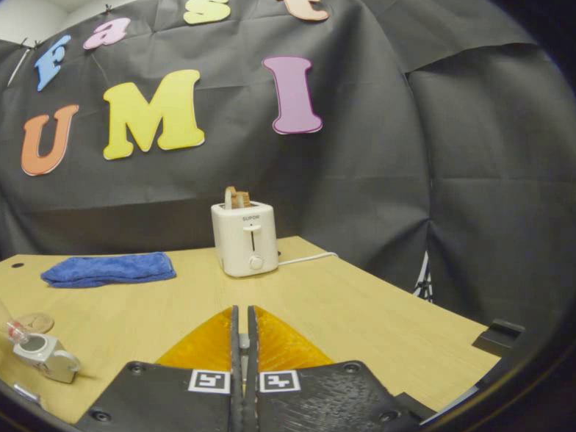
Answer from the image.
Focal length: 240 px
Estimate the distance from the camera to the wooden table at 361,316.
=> approx. 33.9 cm
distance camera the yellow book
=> The camera can't see the yellow book from here.
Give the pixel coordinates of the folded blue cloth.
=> 109,269
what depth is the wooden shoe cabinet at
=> I don't see a wooden shoe cabinet.
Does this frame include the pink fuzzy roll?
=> no
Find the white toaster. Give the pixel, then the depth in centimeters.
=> 245,239, 50.1 cm
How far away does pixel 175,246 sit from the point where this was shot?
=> approx. 73.7 cm
